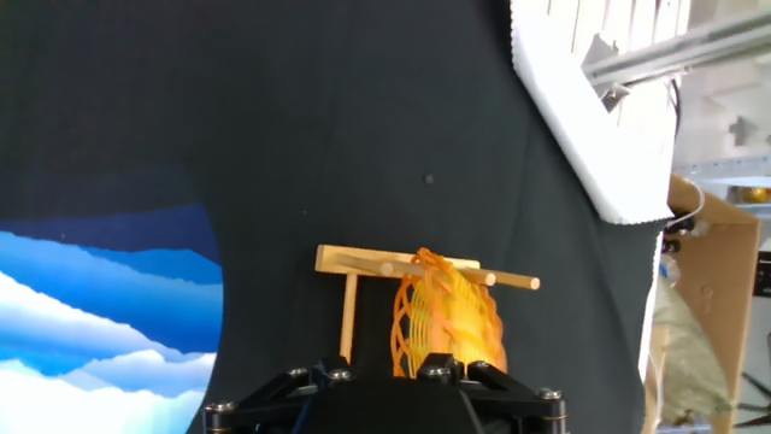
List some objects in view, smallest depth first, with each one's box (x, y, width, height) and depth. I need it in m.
wooden rack: [316, 245, 224, 118], 0.411 m
metal pole: [583, 10, 188, 78], 0.452 m
cardboard box: [669, 176, 91, 258], 1.766 m
clear plastic bag: [660, 254, 21, 33], 1.836 m

